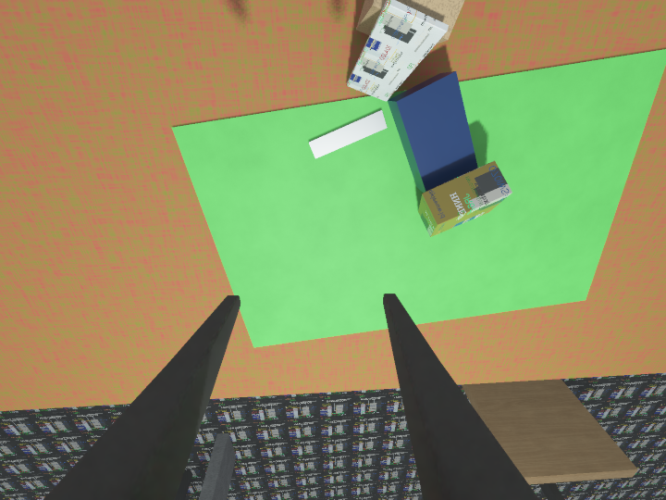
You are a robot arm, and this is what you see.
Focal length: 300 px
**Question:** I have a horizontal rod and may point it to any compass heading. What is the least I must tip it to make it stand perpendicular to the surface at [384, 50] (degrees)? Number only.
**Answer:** 25

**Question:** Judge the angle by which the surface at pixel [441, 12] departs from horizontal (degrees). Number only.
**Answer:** 0

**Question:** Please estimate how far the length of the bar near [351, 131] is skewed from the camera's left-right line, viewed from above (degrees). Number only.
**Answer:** 22

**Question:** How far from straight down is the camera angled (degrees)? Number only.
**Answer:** 28

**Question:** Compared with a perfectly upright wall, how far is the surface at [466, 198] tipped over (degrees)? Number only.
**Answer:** 51

